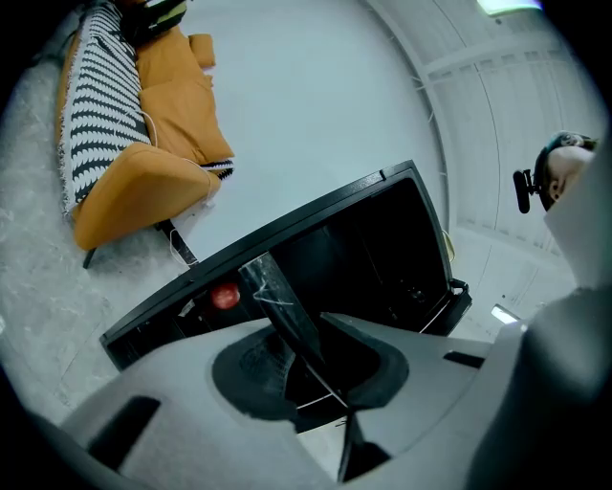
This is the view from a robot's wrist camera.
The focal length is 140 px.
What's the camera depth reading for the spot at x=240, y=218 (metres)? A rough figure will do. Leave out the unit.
0.83
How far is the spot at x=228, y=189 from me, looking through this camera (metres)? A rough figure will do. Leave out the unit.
0.76
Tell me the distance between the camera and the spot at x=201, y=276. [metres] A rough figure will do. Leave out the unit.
0.19
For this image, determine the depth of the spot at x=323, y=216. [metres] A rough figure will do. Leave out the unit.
0.22
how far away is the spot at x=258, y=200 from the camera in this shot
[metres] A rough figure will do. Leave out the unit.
0.83
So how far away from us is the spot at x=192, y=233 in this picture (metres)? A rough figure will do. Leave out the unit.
0.78
